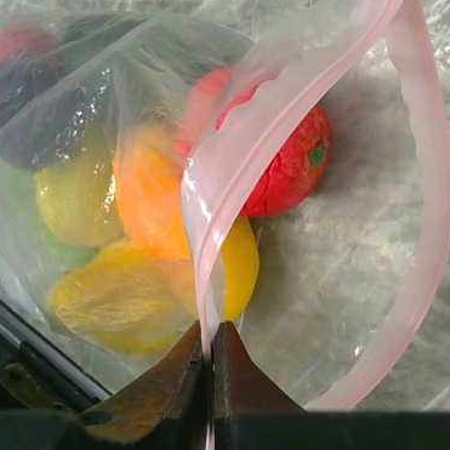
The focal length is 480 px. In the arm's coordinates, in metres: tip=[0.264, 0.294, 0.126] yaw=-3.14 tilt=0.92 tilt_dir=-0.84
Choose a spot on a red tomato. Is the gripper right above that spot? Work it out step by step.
Red tomato: at (289, 165)
Going straight down, the gripper lands at: (373, 269)
Offset right in the image ≈ -0.018 m
Offset up in the image ≈ 0.049 m
Image right, in the arm's axes = (cos(yaw), sin(yaw)) = (cos(-3.14), sin(-3.14)) = (-1.000, -0.002)
Image up, in the arm's axes = (-sin(yaw), cos(yaw)) = (0.002, -1.000)
Move = offset right · image right + offset up · image up = -0.018 · (-1.000, -0.002) + 0.049 · (0.002, -1.000) = (0.018, -0.049) m
Goal = tip + move = (0.264, 0.294) + (0.018, -0.049) = (0.282, 0.245) m
Distance to move = √(0.018² + (-0.049)²) = 0.052 m
Lined up (within 0.02 m)? 0.052 ≥ 0.02, so no
